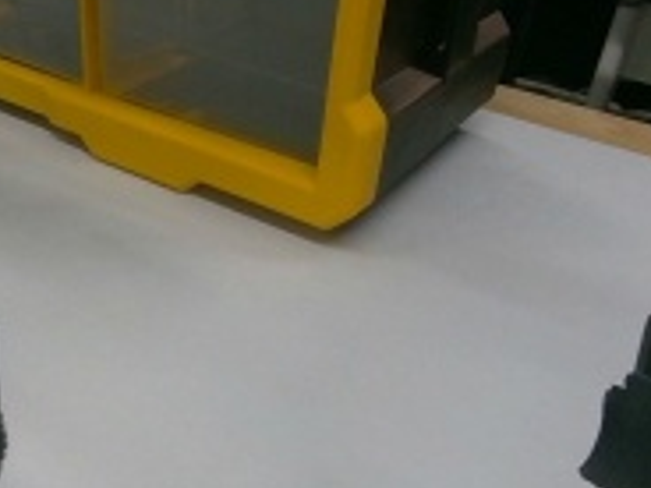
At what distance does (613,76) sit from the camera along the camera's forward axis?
1.622m

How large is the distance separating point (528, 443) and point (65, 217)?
186mm

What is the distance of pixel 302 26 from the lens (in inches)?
10.63

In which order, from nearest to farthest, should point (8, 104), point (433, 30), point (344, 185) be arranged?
point (344, 185), point (433, 30), point (8, 104)

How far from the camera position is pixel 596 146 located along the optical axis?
0.400m

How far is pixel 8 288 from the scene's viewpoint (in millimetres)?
252

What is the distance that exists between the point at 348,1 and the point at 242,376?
12.2cm

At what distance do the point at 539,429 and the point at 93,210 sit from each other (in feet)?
0.600

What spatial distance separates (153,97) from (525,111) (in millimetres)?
229

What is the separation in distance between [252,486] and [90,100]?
0.649 feet

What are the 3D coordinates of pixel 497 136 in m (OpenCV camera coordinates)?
(0.083, -0.052, 0.398)

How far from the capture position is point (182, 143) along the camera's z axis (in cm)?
30.4

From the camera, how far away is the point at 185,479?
19.5 cm

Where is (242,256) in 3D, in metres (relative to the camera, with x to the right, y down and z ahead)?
(-0.031, 0.005, 0.285)

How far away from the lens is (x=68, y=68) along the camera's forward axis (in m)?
0.335

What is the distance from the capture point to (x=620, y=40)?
1589 mm

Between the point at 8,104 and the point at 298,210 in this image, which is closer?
the point at 298,210

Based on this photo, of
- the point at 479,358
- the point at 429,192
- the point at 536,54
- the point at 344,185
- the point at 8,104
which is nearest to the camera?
the point at 479,358

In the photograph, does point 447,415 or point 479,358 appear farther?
point 479,358

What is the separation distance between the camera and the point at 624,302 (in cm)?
28.9

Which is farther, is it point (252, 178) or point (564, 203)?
point (564, 203)

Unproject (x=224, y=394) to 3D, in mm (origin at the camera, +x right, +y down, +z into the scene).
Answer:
(-30, 45, 223)

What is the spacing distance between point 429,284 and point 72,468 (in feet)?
0.473
